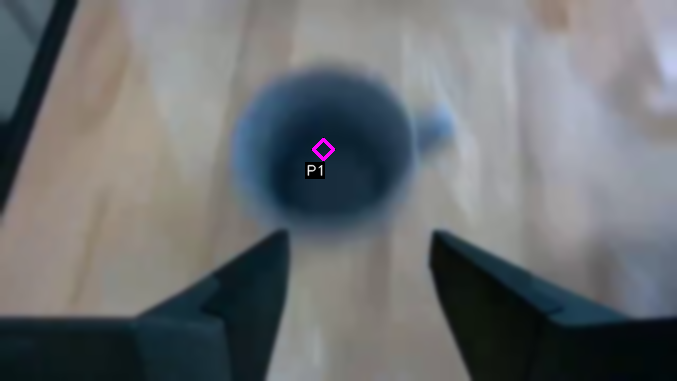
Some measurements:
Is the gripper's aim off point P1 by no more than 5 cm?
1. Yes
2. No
1
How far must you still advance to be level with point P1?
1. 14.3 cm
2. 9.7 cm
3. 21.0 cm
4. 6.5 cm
1
